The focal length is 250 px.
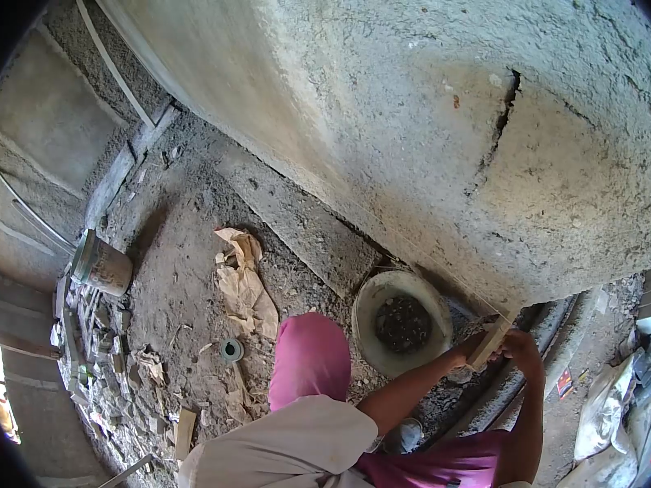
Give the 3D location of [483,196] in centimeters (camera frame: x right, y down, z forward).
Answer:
(17.7, -5.5, 23.9)

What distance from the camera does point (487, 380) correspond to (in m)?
0.543

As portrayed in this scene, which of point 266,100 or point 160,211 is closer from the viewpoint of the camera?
point 266,100

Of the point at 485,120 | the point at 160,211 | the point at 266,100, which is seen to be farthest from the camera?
the point at 160,211

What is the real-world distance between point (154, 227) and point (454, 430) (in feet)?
5.715

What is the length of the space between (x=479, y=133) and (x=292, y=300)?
76.1 centimetres

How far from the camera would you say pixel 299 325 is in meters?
0.384

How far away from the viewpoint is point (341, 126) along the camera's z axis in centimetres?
35.3

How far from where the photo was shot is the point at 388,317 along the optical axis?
68.5 centimetres

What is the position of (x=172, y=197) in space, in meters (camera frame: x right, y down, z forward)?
(-0.954, -0.291, 1.329)

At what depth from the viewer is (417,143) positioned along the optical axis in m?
0.263

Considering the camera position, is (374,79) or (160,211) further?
(160,211)

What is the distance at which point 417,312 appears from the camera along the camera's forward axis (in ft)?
2.169

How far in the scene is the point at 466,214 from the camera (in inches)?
11.44

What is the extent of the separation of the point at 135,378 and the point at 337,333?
1.330 meters

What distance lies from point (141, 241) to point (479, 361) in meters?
1.752

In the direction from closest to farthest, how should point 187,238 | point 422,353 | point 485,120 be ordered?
point 485,120 → point 422,353 → point 187,238

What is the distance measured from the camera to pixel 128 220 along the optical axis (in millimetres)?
1457

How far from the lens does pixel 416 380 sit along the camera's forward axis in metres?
0.364

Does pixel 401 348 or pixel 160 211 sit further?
pixel 160 211

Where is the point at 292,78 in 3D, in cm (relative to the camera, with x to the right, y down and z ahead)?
(-5.0, -23.2, 29.4)

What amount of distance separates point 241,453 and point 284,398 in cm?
24.7

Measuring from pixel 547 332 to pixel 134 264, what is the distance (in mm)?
1999
